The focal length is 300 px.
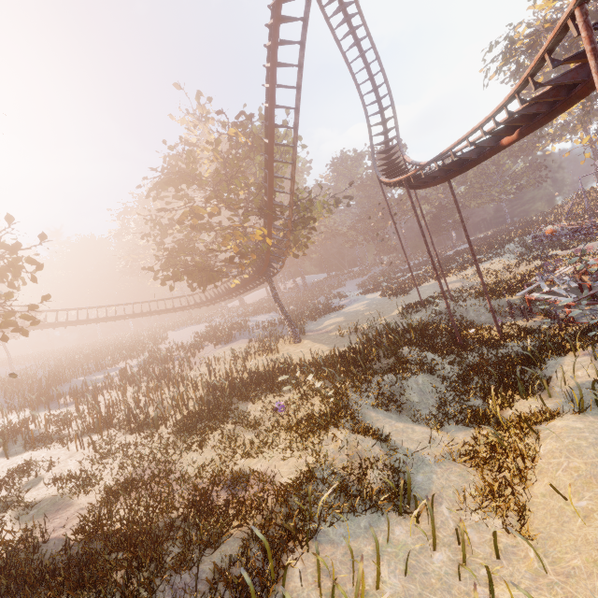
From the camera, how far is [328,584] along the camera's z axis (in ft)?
19.1

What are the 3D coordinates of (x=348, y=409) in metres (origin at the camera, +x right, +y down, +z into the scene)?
(1.96, 4.33, 11.70)

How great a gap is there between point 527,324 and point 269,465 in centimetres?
1549

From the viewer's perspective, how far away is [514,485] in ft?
24.9

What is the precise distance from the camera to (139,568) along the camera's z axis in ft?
22.3

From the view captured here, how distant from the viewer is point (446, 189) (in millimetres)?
76500

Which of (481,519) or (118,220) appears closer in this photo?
(481,519)

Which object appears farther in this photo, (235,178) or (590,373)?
(235,178)

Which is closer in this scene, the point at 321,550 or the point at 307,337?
the point at 321,550

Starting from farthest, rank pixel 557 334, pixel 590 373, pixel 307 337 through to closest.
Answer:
pixel 307 337 → pixel 557 334 → pixel 590 373

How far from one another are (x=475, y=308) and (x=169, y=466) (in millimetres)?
20172

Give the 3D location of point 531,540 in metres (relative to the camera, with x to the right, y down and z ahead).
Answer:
(4.89, 5.09, 6.30)

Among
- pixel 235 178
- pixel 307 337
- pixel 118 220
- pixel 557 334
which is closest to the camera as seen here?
pixel 557 334

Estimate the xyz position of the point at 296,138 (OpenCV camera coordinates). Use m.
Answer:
(-0.13, -8.98, 16.75)

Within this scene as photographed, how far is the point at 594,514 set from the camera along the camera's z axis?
6039 millimetres

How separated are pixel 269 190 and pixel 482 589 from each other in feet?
60.8

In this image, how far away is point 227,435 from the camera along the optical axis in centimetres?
1255

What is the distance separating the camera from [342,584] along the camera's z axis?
19.1ft

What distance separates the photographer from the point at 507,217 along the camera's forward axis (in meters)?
66.9

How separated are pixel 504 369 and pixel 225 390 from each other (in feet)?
44.8

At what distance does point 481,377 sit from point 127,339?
48.5 m

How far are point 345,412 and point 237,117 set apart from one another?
64.4ft

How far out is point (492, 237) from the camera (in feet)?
167
